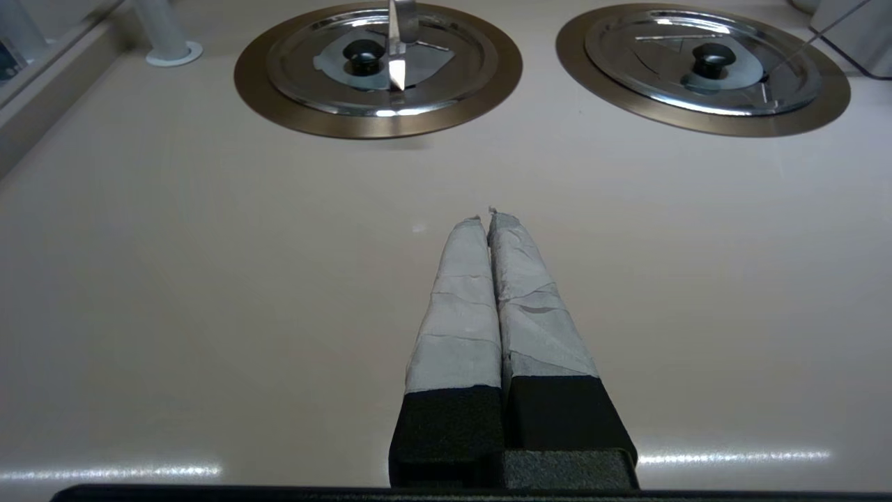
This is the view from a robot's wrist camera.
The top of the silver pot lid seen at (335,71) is 3.0 centimeters above the work surface.
